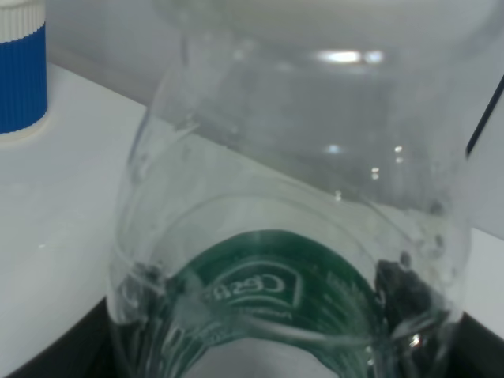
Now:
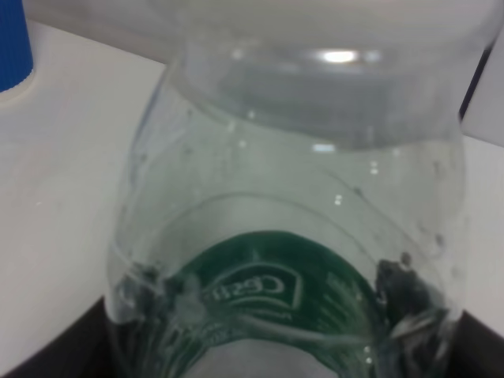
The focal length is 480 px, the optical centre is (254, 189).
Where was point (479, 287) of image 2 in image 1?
hidden
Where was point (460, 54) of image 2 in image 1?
[448, 142]
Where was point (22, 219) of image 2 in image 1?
[24, 261]
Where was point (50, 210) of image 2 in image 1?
[52, 254]
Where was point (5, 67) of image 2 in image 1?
[22, 109]
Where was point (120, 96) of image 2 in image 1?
[128, 145]
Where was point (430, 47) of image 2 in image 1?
[420, 132]
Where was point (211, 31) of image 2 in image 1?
[220, 93]
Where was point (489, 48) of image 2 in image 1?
[474, 141]
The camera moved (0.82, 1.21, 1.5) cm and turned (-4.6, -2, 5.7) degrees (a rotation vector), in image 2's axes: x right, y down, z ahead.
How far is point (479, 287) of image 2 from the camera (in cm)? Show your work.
In image 1: hidden, so can't triangulate
Depth ≈ 21.2 cm
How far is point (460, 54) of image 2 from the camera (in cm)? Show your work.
In image 1: (448, 142)
Lens distortion: small
Without the rotation = (448, 142) rotated by (4.6, 2, -5.7) degrees = (463, 81)
Shift in y = 81 − 54 = 27 px
Pixels from centre = 81 − 189 = -108 px
Depth = (focal length × move down − pixels from centre × move ahead) / shift = (480 × 1.21 − (-108) × 1.5) / 27 = (580.8 − (-162)) / 27 = 742.8 / 27 = 27.5 cm
